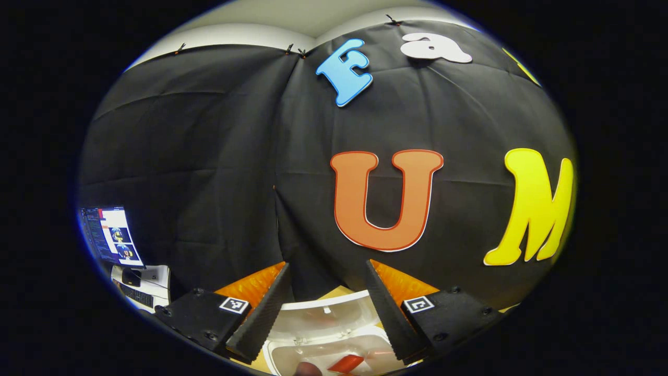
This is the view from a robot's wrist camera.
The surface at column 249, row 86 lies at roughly 20 in from the camera.
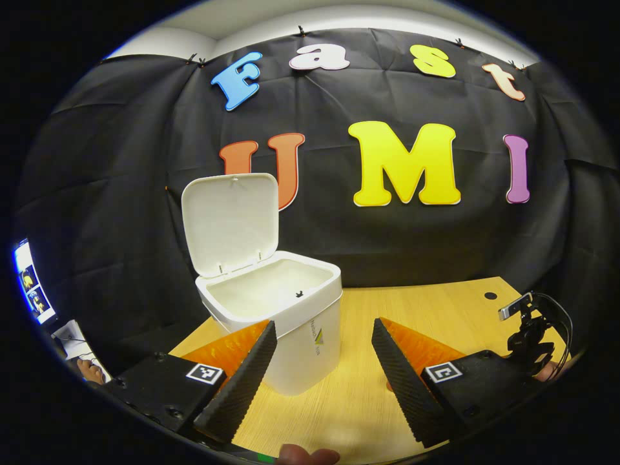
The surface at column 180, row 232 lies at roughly 29 in from the camera.
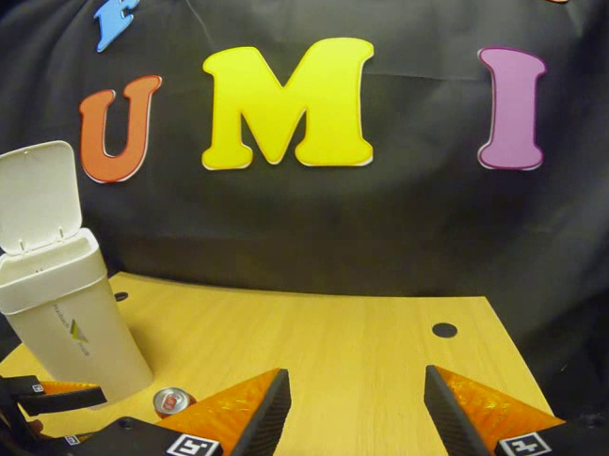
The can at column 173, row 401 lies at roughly 12 in from the camera.
